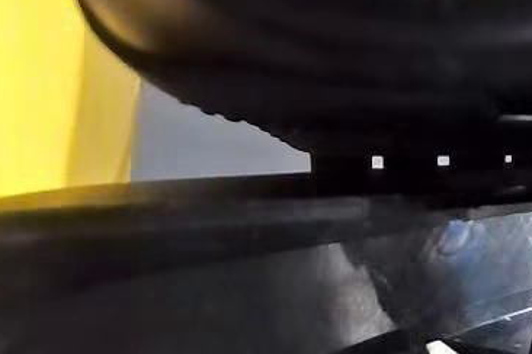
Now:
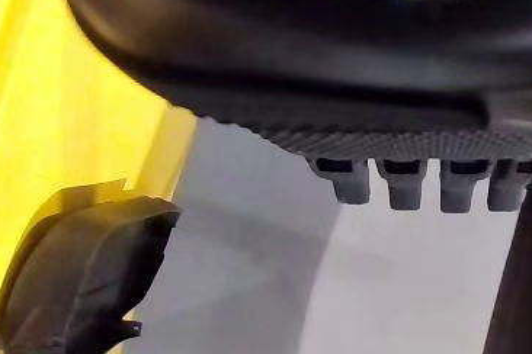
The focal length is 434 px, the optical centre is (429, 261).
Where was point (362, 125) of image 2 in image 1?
on the gripper
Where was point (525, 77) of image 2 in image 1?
on the gripper
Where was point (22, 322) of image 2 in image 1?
out of view
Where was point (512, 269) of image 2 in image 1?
on the gripper
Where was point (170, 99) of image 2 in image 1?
on the gripper
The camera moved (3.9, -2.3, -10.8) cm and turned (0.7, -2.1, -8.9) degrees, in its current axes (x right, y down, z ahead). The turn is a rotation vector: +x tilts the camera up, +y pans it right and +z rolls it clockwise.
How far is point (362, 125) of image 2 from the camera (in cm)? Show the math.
Same point in image 1: it moves with the camera, so can't triangulate
Depth ≈ 6.5 cm
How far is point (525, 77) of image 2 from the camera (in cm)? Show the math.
Same point in image 1: it moves with the camera, so can't triangulate
Depth ≈ 5.2 cm
